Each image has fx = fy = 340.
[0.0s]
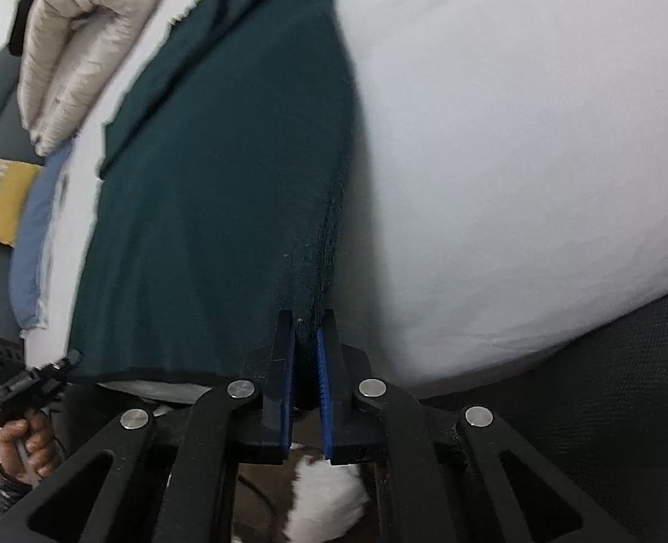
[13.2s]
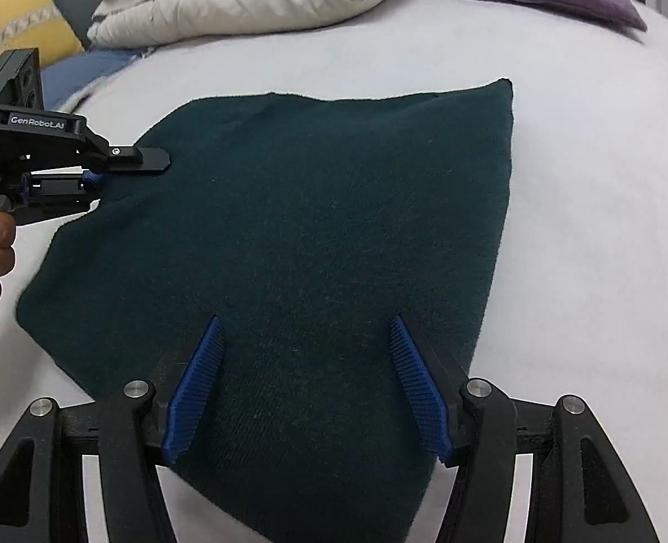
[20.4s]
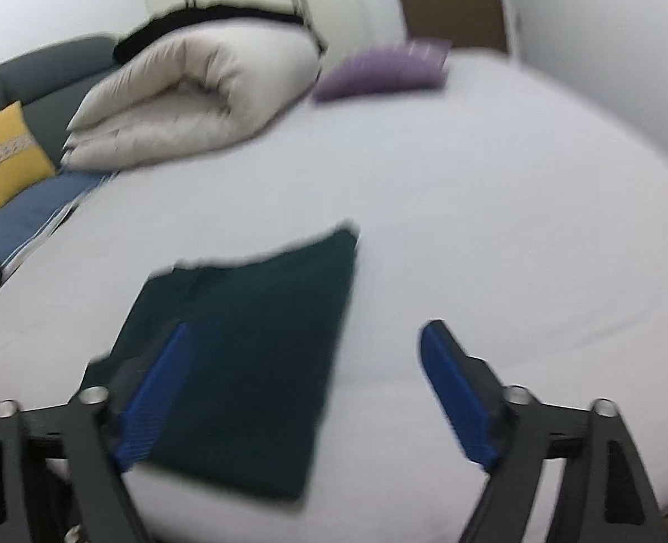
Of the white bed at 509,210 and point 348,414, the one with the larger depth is the white bed at 509,210.
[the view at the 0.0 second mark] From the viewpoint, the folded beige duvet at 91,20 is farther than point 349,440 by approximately fifty-nine centimetres.
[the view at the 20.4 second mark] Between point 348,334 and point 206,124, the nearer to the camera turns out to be point 348,334.
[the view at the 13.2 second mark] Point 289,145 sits nineteen centimetres from the camera.
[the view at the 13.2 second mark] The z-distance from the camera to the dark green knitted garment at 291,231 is sixteen centimetres.
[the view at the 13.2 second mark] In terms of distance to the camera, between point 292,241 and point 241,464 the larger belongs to point 292,241.
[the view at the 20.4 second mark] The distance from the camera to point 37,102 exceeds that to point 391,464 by eighty-nine centimetres.
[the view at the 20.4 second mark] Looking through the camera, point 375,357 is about twenty-nine centimetres away.
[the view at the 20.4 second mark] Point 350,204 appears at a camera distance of fifty-four centimetres.
